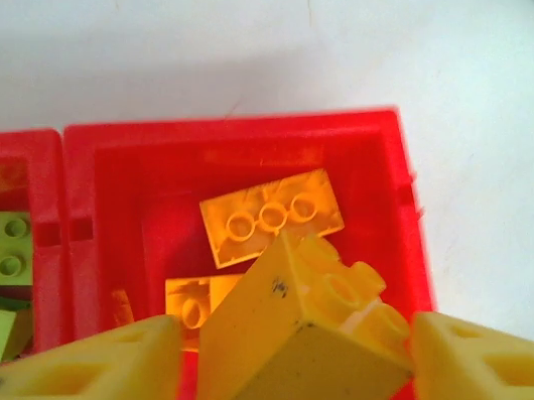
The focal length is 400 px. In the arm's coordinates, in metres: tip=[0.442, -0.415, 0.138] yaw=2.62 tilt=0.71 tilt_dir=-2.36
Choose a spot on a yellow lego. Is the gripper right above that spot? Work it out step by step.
Yellow lego: pixel (288, 340)
Spot straight below the gripper: (295, 335)
Error right in the image ≈ -0.004 m
Error up in the image ≈ 0.001 m
Image right, in the arm's axes = (cos(yaw), sin(yaw)) = (cos(2.62), sin(2.62)) = (-0.867, 0.498)
Image up, in the arm's axes = (-sin(yaw), cos(yaw)) = (-0.498, -0.867)
Move = error right × image right + error up × image up = -0.004 × (-0.867, 0.498) + 0.001 × (-0.498, -0.867) = (0.003, -0.003) m
Goal = tip + move = (0.442, -0.415) + (0.003, -0.003) = (0.445, -0.418) m
Length of the move = √(0.003² + (-0.003)²) = 0.004 m
Lined up (within 0.02 m)? 0.004 < 0.02, so yes
